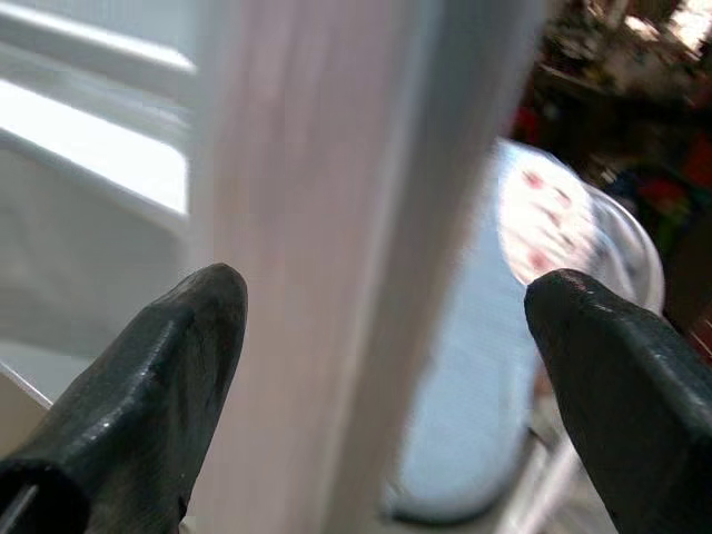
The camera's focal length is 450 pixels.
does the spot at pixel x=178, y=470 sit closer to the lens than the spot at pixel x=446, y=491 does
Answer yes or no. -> Yes.
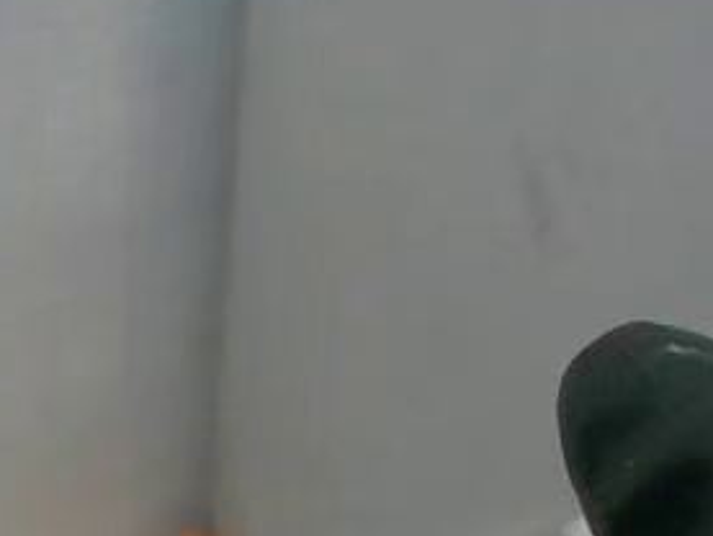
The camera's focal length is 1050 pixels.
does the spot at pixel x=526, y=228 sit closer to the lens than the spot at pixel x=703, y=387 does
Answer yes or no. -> No.
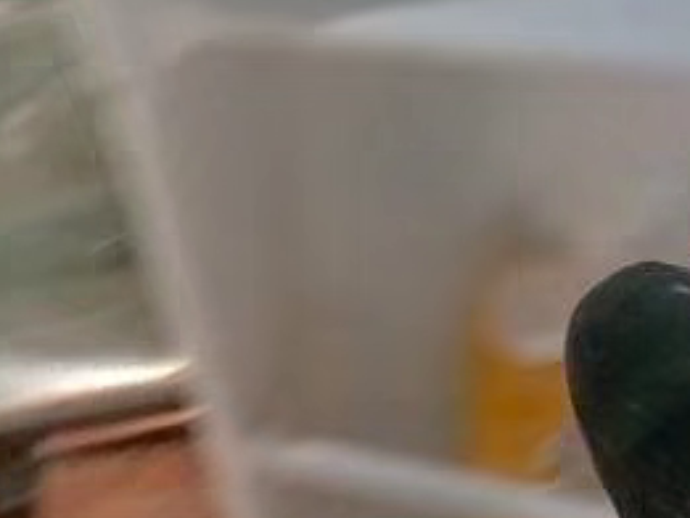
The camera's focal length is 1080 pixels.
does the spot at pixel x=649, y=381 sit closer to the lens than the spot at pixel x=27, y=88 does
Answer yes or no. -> Yes.
